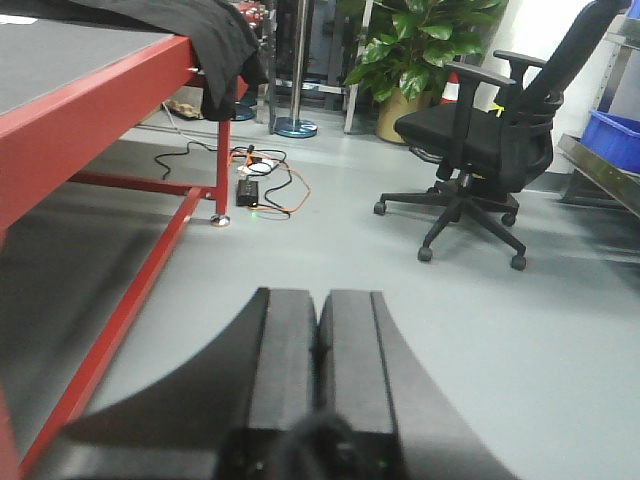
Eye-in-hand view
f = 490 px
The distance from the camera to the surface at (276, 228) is 192.5 cm.
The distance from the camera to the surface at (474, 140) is 176.5 cm.
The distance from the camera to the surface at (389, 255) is 185.1 cm.
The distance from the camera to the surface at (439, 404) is 8.1 cm.
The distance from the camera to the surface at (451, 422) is 7.7 cm.
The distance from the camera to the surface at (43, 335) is 131.2 cm.
